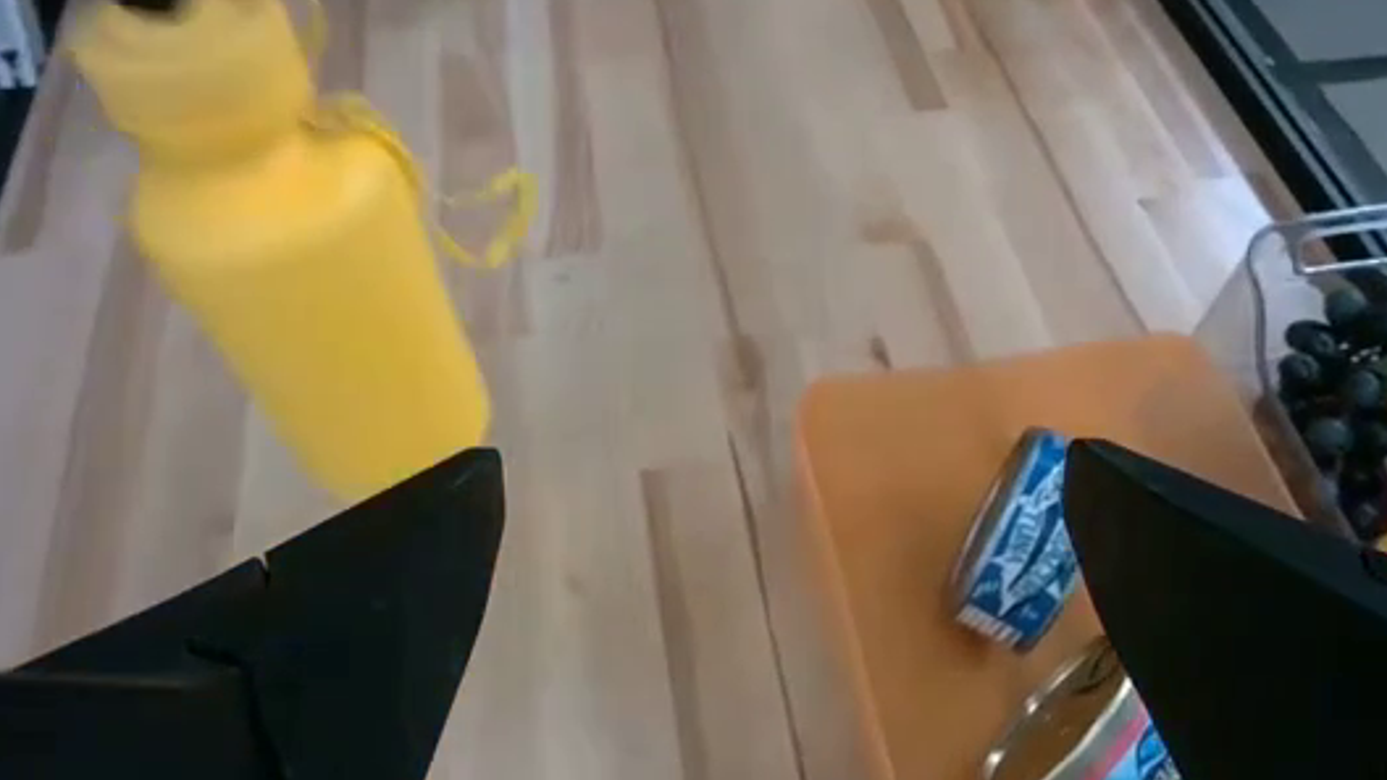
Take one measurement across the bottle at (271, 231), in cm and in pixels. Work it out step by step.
Actual size ~ 7.2 cm
Edge pixels: (166, 283), (414, 162)
Size in pixels = sqrt((414 - 166)**2 + (283 - 162)**2) = 276 px
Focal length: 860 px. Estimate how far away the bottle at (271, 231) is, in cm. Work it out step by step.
Distance = focal length * actual size / size in pixels = 860 * 7.2 / 276 = 22.4 cm
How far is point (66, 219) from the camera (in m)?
0.448
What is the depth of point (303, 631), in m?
0.064
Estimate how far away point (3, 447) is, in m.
0.380
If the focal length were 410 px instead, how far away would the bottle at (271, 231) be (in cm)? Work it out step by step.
Distance = focal length * actual size / size in pixels = 410 * 7.2 / 276 = 10.7 cm
